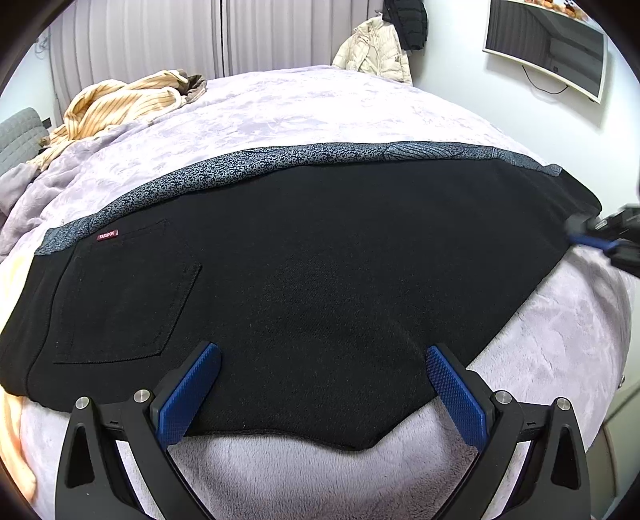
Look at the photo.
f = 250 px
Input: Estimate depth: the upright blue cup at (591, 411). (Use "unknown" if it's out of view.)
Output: unknown
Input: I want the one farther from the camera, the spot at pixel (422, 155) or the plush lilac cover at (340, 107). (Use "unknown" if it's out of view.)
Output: Looks like the plush lilac cover at (340, 107).
